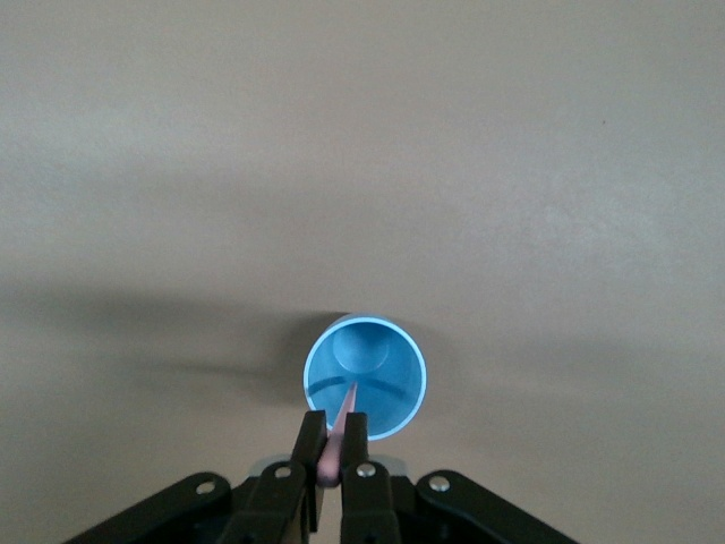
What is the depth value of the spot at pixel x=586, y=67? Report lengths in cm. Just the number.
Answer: 36.9
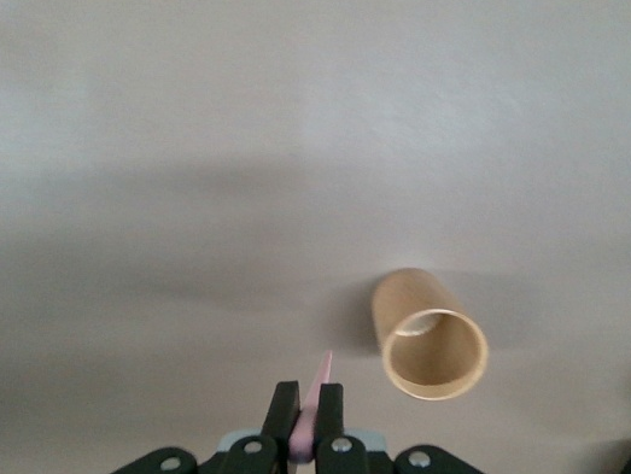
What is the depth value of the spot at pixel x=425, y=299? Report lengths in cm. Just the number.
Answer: 39.6
